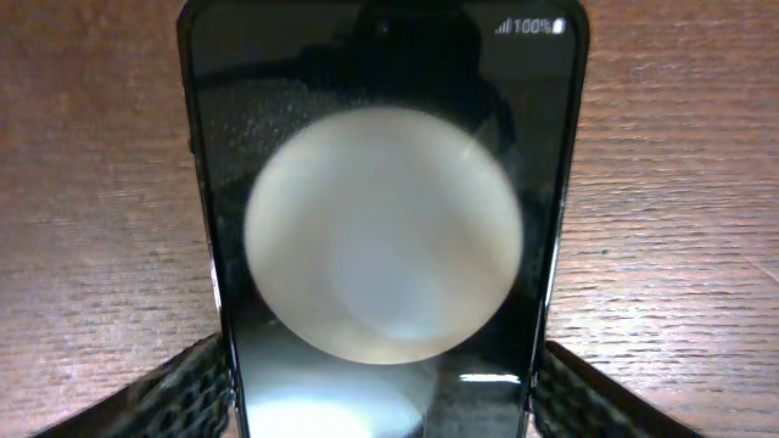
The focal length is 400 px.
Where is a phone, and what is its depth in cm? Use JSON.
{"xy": [293, 62], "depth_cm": 7.1}
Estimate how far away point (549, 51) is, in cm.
7.1
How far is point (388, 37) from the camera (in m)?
0.07
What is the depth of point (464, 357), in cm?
9.1
